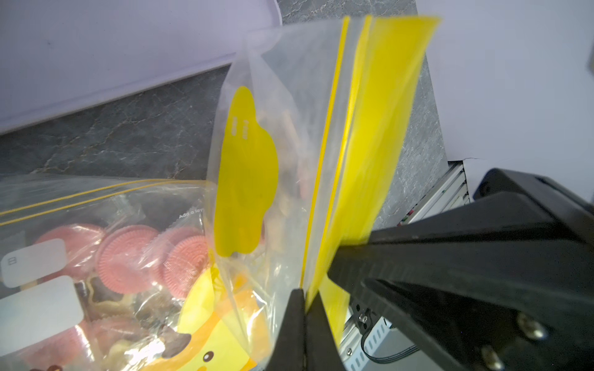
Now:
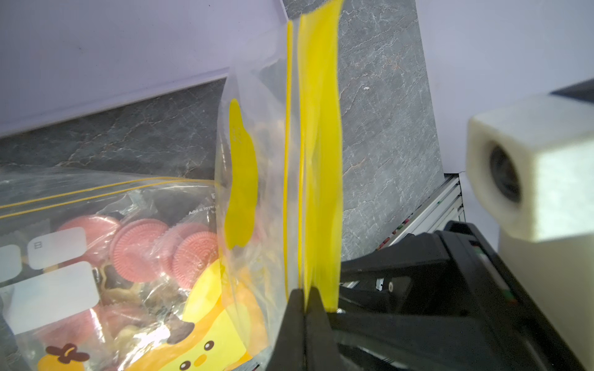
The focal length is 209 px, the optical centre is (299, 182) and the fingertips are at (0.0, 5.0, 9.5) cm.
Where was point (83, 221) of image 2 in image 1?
[63, 232]
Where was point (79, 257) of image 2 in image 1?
[60, 271]
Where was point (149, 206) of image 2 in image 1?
[136, 212]
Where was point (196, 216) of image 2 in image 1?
[188, 220]
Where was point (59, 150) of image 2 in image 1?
[34, 156]
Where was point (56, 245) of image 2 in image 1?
[33, 259]
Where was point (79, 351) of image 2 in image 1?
out of view
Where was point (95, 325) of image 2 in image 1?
[83, 342]
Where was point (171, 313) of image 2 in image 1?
[164, 325]
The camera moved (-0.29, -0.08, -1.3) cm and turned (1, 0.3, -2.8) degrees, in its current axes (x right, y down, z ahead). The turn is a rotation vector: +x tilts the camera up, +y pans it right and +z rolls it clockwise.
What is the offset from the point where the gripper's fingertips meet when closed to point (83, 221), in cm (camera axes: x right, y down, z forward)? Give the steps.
Match in image 1: (63, 232)
Lens distortion: small
Without the rotation = (63, 232) rotated by (-1, -0.3, 2.8) degrees = (57, 224)
Parallax in x = 57 - 83 = -26 px
Pixels from centre = 57 - 299 = -242 px
Depth = (focal length * move right - pixels from centre * move ahead) / parallax = (209 * (-0.29) - (-242) * (-1.3)) / (-26) = (-60.61 - 314.6) / (-26) = -375.21 / (-26) = 14.4 cm
Right of the camera ≈ -14.9 cm
Down from the camera ≈ 2.5 cm
Offset = (right, down, depth) - fingertips = (-14.9, 2.5, 14.4) - (0.0, 5.0, 9.5) = (-14.9, -2.5, 4.9) cm
Between the fingers? no
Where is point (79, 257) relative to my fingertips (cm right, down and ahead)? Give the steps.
Match in image 1: (60, 271)
Lens distortion: small
Without the rotation = (60, 271) rotated by (-1, -0.3, 2.8) degrees = (52, 264)
Parallax in x = 52 - 79 = -27 px
Pixels from centre = 52 - 299 = -247 px
Depth = (focal length * move right - pixels from centre * move ahead) / parallax = (209 * (-0.29) - (-247) * (-1.3)) / (-27) = (-60.61 - 321.1) / (-27) = -381.71 / (-27) = 14.1 cm
Right of the camera ≈ -14.9 cm
Down from the camera ≈ 4.7 cm
Offset = (right, down, depth) - fingertips = (-14.9, 4.7, 14.1) - (0.0, 5.0, 9.5) = (-14.9, -0.3, 4.6) cm
Between the fingers? no
